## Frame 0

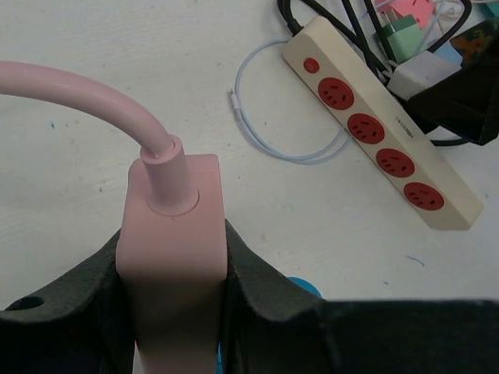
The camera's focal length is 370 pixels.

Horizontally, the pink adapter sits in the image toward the left.
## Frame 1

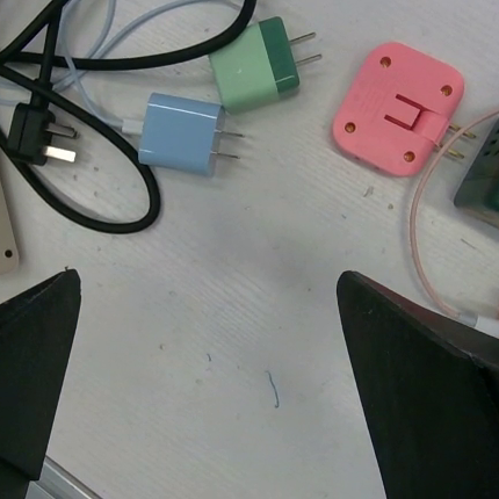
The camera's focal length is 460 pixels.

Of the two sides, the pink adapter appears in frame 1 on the right.
